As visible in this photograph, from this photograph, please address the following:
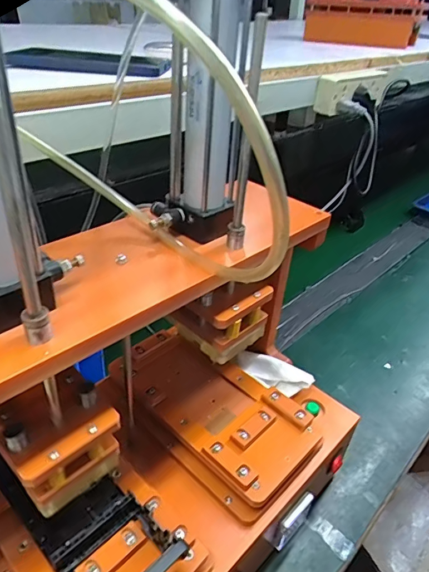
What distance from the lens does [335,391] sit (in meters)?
0.76

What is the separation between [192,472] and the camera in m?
0.45

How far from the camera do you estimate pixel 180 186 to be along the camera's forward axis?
0.38 metres

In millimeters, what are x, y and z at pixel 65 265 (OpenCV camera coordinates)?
(-101, -14, 295)

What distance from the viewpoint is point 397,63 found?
818 millimetres

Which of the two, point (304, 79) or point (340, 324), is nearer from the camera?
point (304, 79)

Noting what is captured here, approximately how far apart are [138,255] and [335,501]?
438mm

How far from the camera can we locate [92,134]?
393 mm

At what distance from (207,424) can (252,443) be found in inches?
2.22

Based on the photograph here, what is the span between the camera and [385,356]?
0.82 metres

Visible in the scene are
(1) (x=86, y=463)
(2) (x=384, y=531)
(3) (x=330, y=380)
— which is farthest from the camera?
(2) (x=384, y=531)

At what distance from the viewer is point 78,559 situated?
0.34 m

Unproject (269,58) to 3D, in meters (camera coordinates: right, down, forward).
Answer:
(0.139, -0.580, 1.114)

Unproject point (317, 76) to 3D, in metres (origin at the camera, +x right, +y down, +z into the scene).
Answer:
(0.151, -0.307, 0.639)

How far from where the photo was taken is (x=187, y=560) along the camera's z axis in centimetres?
35.5

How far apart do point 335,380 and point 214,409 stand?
347mm

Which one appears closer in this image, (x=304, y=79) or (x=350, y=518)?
(x=350, y=518)

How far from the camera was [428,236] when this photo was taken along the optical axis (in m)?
1.29

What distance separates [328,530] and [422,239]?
0.98 m

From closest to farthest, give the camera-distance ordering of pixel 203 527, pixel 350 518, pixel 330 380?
pixel 203 527
pixel 350 518
pixel 330 380

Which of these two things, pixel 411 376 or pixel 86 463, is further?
pixel 411 376

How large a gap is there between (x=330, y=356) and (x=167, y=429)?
41.7 centimetres

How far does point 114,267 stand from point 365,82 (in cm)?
54.1
